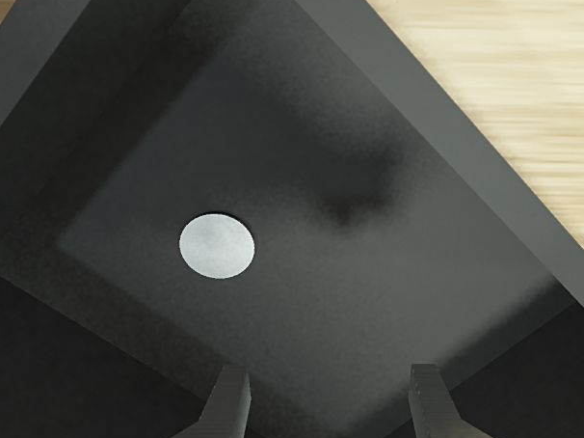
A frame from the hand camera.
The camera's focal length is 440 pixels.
- the bin at x=331, y=210 along-axis distance ahead of gripper: 5.7 cm
- fingertip distance (the coin at x=217, y=244): 6.6 cm
- the point at x=370, y=222 alignment move from the gripper axis: right by 1.4 cm, up by 1.4 cm
- Wrist camera up/down from the tool axis toward the point at x=398, y=403: down
- gripper centering move for the bin at x=331, y=210: right by 0.1 cm, up by 1.9 cm
- forward reach from the gripper tips to the point at x=370, y=222: 5.8 cm
- the point at x=189, y=401 position wrt fingertips: left by 5.6 cm, down by 6.2 cm, forward by 5.0 cm
